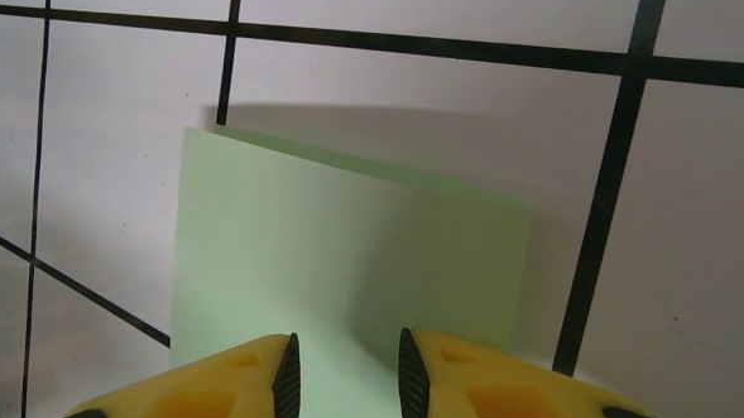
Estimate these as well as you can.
Depth aside, aligning with the pale green paper seen at 341,250 needs a move of 0.2cm left and 0.3cm up.
The along-axis distance from the fingertips to the pale green paper seen at 341,250 works out to 3.1cm.
